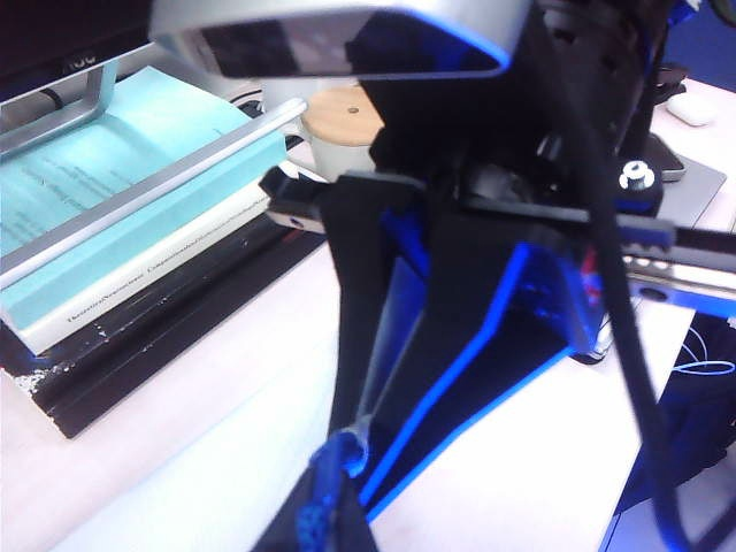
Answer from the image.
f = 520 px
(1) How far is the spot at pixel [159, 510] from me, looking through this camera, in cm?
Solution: 32.8cm
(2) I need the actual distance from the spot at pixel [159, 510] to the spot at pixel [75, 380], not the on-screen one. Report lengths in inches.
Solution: 4.1in
